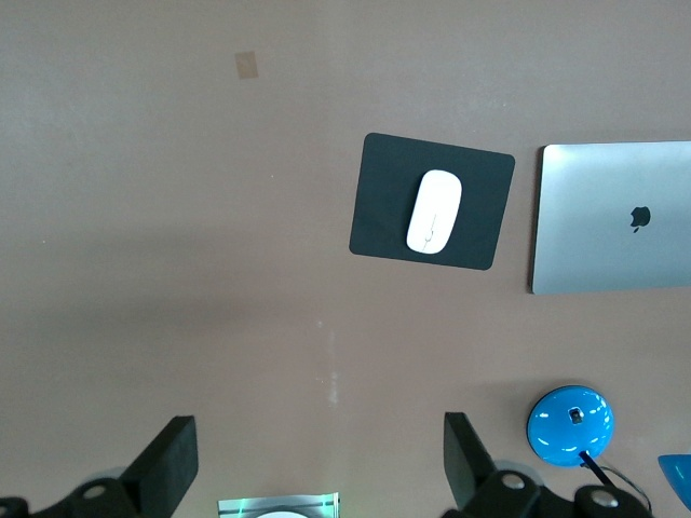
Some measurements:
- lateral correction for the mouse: right
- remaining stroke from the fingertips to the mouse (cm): 40
